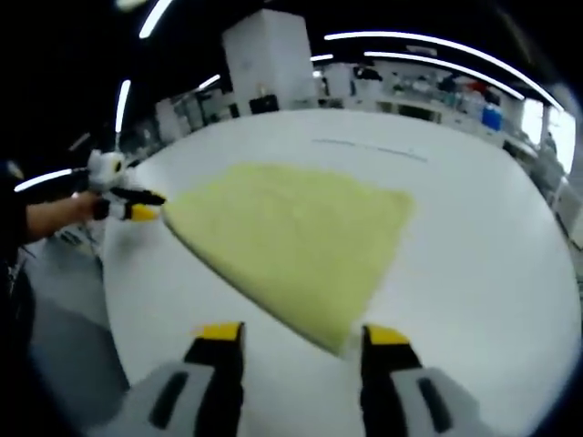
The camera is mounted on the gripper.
The spot at <250, 215> — depth? Tell me briefly.
Answer: The camera depth at the spot at <250, 215> is 23.6 cm.
Is the spot at <340, 167> further away from the camera than the spot at <240, 269>? Reply YES or NO.
Answer: YES
which is nearer, the spot at <341, 248> or the spot at <448, 323>
Answer in a sentence.
Answer: Checking the spot at <341, 248> against the spot at <448, 323>, the one with less depth is the spot at <448, 323>.
